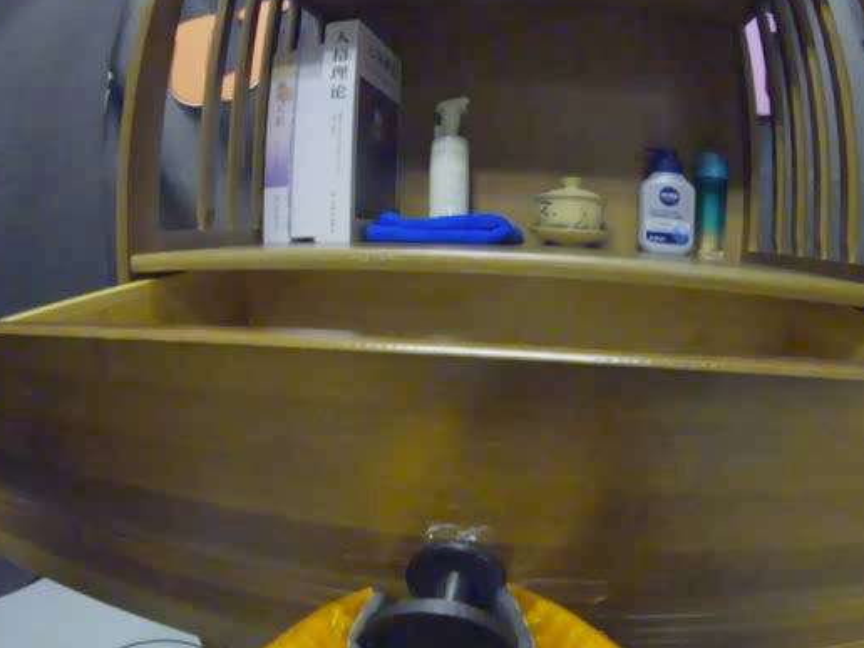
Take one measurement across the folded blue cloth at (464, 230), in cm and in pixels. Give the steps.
Real span ≈ 15.0 cm
Edges: (362, 230), (521, 230)
Span in the image = 521 − 362 = 159 px
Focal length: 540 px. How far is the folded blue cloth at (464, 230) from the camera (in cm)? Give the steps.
Distance from the camera = focal length × real span / span in the image = 540 × 15.0 / 159 = 50.9 cm
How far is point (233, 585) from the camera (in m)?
0.15
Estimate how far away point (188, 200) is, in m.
1.02
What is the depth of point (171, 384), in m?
0.13
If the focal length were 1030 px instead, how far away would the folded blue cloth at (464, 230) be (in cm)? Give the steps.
Distance from the camera = focal length × real span / span in the image = 1030 × 15.0 / 159 = 97.2 cm
